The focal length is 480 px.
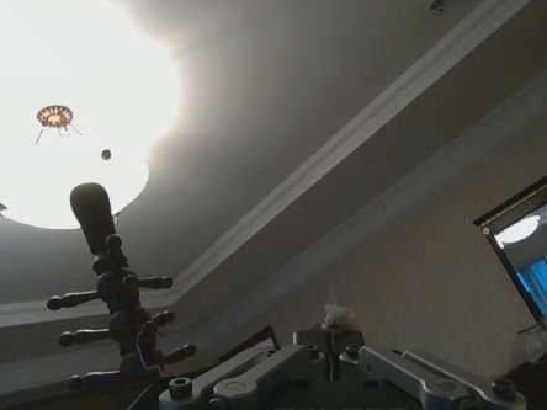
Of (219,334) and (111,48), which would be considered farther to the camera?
(219,334)

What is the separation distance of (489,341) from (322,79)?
2.265 metres

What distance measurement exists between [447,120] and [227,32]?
182.3 cm

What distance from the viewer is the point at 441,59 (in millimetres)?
2713

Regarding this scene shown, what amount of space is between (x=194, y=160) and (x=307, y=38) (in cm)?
96.7

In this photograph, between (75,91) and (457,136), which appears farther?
(457,136)

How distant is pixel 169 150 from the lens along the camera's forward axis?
2647mm

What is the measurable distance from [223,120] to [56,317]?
2.291 m

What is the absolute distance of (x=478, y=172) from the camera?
350.6 cm

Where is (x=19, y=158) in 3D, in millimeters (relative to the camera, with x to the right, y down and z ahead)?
(-963, -176, 1888)

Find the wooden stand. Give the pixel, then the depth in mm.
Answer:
(115,298), 1005 mm

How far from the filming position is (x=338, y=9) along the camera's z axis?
7.162ft

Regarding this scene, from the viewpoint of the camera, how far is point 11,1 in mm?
1639

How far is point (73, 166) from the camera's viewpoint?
1.896 meters

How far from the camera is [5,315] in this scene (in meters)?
3.587

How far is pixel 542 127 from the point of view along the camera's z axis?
322.1 cm

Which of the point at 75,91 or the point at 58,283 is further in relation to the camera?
the point at 58,283

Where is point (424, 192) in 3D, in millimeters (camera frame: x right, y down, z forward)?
(1211, -98, 3798)
